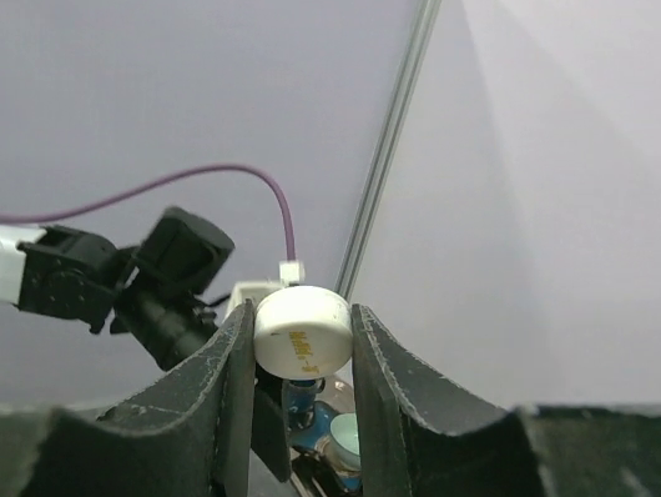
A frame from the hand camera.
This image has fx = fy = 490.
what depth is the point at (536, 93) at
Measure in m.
~0.784m
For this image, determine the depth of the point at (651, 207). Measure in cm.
~65.4cm
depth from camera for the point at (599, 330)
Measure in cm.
~70.1cm
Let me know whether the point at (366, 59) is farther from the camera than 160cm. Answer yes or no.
no
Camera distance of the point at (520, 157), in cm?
~80.4cm
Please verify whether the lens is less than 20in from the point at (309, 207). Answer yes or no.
no
